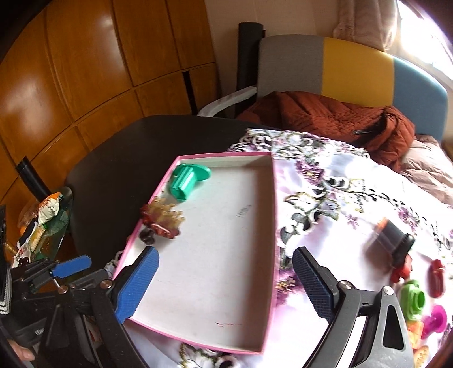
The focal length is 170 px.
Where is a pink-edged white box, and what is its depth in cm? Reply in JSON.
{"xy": [211, 293], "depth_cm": 17.9}
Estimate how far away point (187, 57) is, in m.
0.906
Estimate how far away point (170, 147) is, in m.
0.445
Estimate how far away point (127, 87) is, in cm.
70.8
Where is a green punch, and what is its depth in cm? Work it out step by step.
Pixel: (186, 175)
Endpoints: (171, 193), (200, 165)
Apparent size = √((200 - 171)² + (193 - 165)²) = 40 px
Physical size ≈ 6.8 cm
Distance = focal length · physical size / apparent size = 170 · 6.8 / 40 = 28.9 cm
